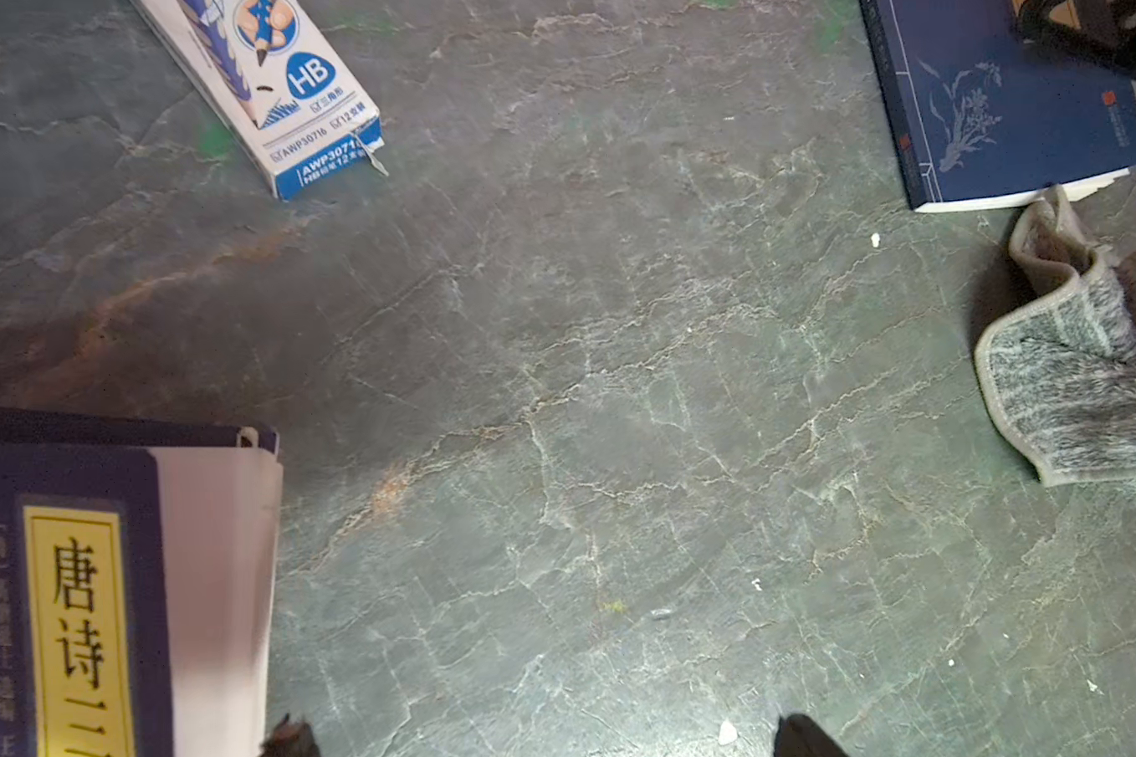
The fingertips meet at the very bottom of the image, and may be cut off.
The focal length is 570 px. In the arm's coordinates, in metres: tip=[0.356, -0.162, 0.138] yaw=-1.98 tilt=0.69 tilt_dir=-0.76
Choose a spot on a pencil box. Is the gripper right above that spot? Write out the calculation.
Pencil box: at (263, 44)
Where the gripper would land: (459, 629)
Offset right in the image ≈ -0.079 m
Offset up in the image ≈ 0.202 m
Image right, in the arm's axes = (cos(yaw), sin(yaw)) = (cos(-1.98), sin(-1.98)) = (-0.398, -0.917)
Image up, in the arm's axes = (-sin(yaw), cos(yaw)) = (0.917, -0.398)
Move = offset right * image right + offset up * image up = -0.079 * (-0.398, -0.917) + 0.202 * (0.917, -0.398) = (0.217, -0.008) m
Target = tip + move = (0.356, -0.162) + (0.217, -0.008) = (0.573, -0.170) m
Length of the move = sqrt(0.217^2 + (-0.008)^2) = 0.217 m
Lined up (within 0.02 m)? 0.217 >= 0.02, so no
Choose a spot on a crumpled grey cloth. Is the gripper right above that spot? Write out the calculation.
Crumpled grey cloth: at (1117, 366)
Where the gripper would land: (459, 629)
Offset right in the image ≈ 0.323 m
Offset up in the image ≈ 0.109 m
Image right, in the arm's axes = (cos(yaw), sin(yaw)) = (cos(-1.98), sin(-1.98)) = (-0.398, -0.917)
Image up, in the arm's axes = (-sin(yaw), cos(yaw)) = (0.917, -0.398)
Move = offset right * image right + offset up * image up = 0.323 * (-0.398, -0.917) + 0.109 * (0.917, -0.398) = (-0.029, -0.340) m
Target = tip + move = (0.356, -0.162) + (-0.029, -0.340) = (0.327, -0.502) m
Length of the move = sqrt((-0.029)^2 + (-0.340)^2) = 0.341 m
Lined up (within 0.02 m)? 0.341 >= 0.02, so no
